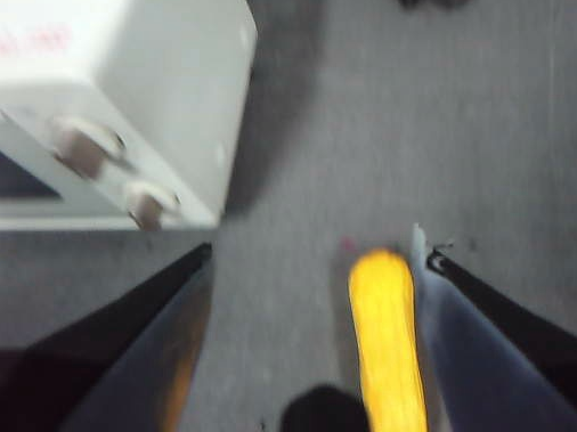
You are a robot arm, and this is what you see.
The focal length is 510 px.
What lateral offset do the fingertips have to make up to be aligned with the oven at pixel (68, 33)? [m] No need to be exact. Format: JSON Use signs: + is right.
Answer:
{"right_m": -0.12}
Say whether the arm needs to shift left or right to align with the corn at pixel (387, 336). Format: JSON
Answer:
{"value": "right"}
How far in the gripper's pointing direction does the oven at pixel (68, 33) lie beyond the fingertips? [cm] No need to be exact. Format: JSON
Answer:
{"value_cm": 14}
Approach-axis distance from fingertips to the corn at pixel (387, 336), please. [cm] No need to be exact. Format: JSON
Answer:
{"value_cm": 14}
